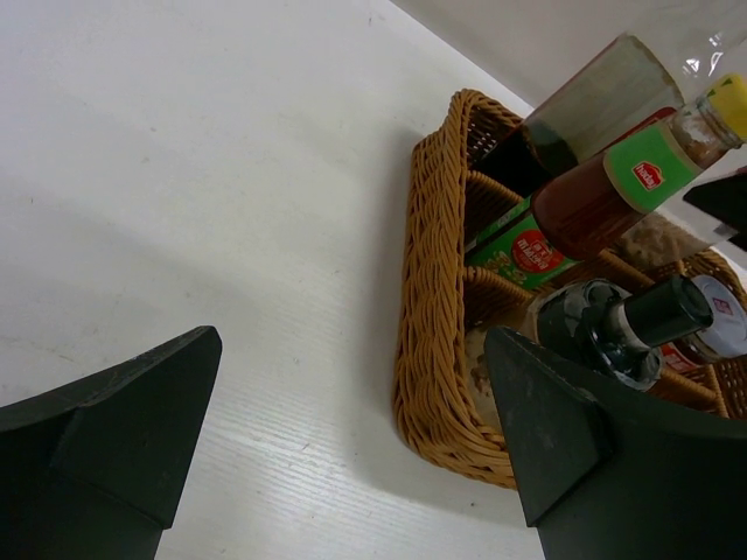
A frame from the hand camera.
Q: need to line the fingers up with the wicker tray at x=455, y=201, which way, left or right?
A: right
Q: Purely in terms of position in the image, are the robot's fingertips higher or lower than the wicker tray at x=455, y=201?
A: lower
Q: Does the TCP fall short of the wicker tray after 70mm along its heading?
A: yes
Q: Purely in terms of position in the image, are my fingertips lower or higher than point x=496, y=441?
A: higher
